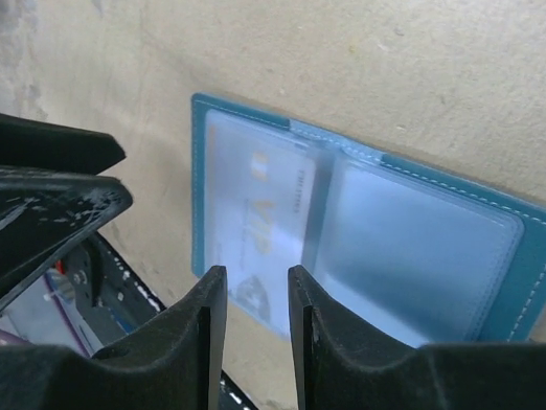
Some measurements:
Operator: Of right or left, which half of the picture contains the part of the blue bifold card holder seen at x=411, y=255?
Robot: Right.
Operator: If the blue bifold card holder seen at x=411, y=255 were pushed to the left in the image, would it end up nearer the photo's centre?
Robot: Yes.
